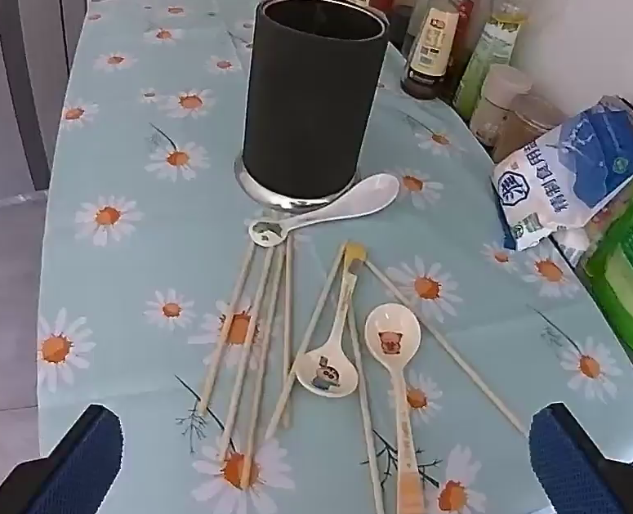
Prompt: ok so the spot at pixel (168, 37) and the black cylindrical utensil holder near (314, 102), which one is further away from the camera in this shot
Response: That would be the spot at pixel (168, 37).

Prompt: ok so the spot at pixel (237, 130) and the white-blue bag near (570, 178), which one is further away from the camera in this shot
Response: That would be the spot at pixel (237, 130).

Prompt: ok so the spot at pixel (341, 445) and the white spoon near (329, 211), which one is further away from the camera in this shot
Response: That would be the white spoon near (329, 211).

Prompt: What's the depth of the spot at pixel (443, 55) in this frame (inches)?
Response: The camera is 23 in from the spot at pixel (443, 55).

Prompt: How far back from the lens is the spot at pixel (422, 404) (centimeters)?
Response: Depth: 34 cm.

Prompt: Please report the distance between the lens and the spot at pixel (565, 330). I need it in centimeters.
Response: That's 40 cm.

